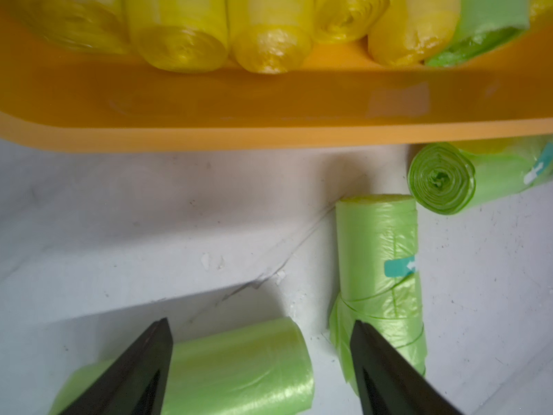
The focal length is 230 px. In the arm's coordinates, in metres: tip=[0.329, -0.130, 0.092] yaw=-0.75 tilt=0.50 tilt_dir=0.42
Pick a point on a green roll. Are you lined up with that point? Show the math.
Green roll: at (377, 219)
Where the gripper would land: (250, 278)
Offset right in the image ~ 0.071 m
Offset up in the image ~ 0.041 m
Image right, in the arm's axes = (cos(yaw), sin(yaw)) = (cos(-0.75), sin(-0.75)) = (0.732, -0.682)
Image up, in the arm's axes = (-sin(yaw), cos(yaw)) = (0.682, 0.732)
Move = offset right * image right + offset up * image up = 0.071 * (0.732, -0.682) + 0.041 * (0.682, 0.732) = (0.080, -0.018) m
Target = tip + move = (0.329, -0.130) + (0.080, -0.018) = (0.409, -0.148) m
Length of the move = sqrt(0.080**2 + (-0.018)**2) = 0.082 m
Lined up (within 0.02 m)? 0.082 >= 0.02, so no
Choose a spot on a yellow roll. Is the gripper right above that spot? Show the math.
Yellow roll: at (269, 25)
Where the gripper would land: (250, 278)
Offset right in the image ~ 0.003 m
Offset up in the image ~ 0.131 m
Image right, in the arm's axes = (cos(yaw), sin(yaw)) = (cos(-0.75), sin(-0.75)) = (0.732, -0.682)
Image up, in the arm's axes = (-sin(yaw), cos(yaw)) = (0.682, 0.732)
Move = offset right * image right + offset up * image up = 0.003 * (0.732, -0.682) + 0.131 * (0.682, 0.732) = (0.092, 0.094) m
Target = tip + move = (0.329, -0.130) + (0.092, 0.094) = (0.421, -0.036) m
Length of the move = sqrt(0.092**2 + 0.094**2) = 0.132 m
Lined up (within 0.02 m)? 0.132 >= 0.02, so no
